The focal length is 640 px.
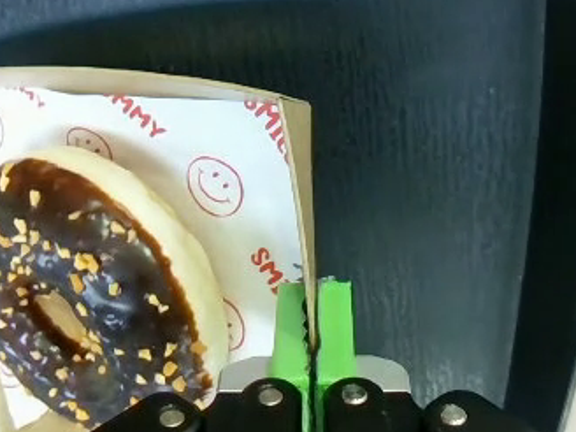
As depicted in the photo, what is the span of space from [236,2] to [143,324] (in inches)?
4.03

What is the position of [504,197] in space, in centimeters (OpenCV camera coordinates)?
(7.6, -0.6, 21.6)

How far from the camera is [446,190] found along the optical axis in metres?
0.215

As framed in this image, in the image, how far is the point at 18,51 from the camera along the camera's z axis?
0.199 metres

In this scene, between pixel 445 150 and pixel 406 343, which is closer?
pixel 445 150

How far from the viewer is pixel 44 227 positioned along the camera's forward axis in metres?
0.153

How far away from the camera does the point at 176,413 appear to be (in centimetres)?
10.2

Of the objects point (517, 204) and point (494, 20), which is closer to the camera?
point (494, 20)

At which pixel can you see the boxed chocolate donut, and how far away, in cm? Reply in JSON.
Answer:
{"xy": [81, 283], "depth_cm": 15.4}

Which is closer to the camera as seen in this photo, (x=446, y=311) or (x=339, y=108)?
(x=339, y=108)

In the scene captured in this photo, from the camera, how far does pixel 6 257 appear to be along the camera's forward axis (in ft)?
0.526

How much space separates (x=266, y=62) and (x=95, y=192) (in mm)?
77

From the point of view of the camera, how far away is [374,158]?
211mm

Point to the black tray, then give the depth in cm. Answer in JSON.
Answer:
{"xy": [441, 65], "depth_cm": 19.7}

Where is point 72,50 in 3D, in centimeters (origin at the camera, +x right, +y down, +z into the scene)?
(-7.2, -5.4, 19.8)

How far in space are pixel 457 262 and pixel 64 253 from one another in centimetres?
13.9

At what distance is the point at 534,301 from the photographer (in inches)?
8.94

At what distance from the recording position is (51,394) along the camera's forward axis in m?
0.176
